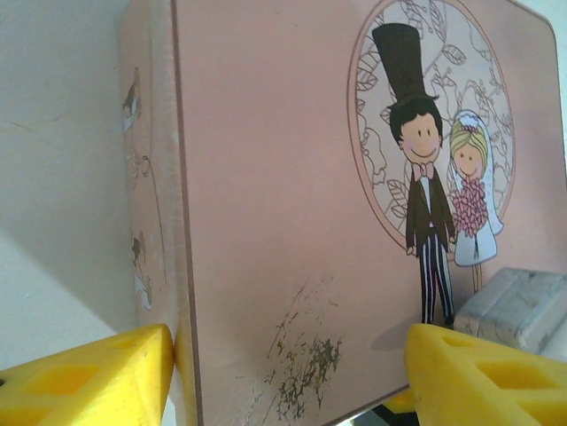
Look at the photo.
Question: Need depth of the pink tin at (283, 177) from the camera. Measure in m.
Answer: 0.097 metres.

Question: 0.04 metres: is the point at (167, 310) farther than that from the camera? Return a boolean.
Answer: True

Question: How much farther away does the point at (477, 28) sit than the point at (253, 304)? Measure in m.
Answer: 0.062 metres.

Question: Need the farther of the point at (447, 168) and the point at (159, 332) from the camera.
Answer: The point at (447, 168).

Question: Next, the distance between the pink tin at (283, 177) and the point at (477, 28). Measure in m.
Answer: 0.125 metres.

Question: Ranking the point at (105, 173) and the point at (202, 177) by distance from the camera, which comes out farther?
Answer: The point at (105, 173).

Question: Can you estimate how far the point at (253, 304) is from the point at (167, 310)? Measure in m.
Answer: 0.024 metres.

